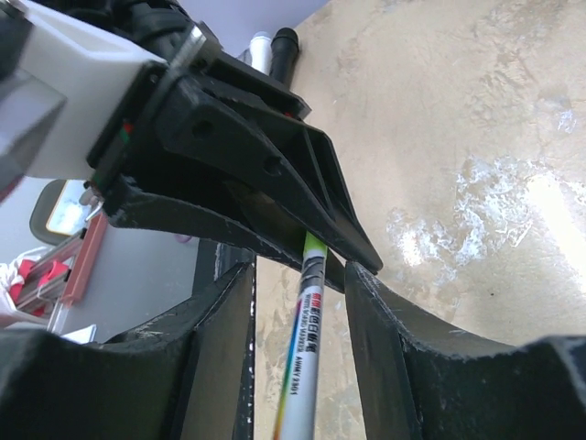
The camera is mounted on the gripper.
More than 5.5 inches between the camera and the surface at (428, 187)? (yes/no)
Yes
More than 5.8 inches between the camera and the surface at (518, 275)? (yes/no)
Yes
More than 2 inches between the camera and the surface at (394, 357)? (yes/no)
Yes
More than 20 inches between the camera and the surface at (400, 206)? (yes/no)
No
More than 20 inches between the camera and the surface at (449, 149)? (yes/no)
No
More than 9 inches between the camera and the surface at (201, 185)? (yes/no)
No
